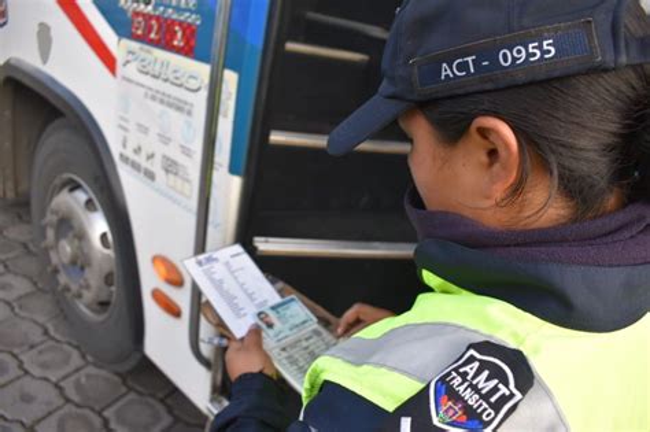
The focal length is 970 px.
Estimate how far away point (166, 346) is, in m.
3.18
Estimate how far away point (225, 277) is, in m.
2.74
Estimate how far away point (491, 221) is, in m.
2.01
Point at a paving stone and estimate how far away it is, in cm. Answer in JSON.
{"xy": [93, 388], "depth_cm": 359.0}
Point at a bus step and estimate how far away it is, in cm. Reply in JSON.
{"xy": [332, 248], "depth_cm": 311.4}
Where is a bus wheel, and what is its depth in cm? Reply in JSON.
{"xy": [85, 246], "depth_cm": 338.5}
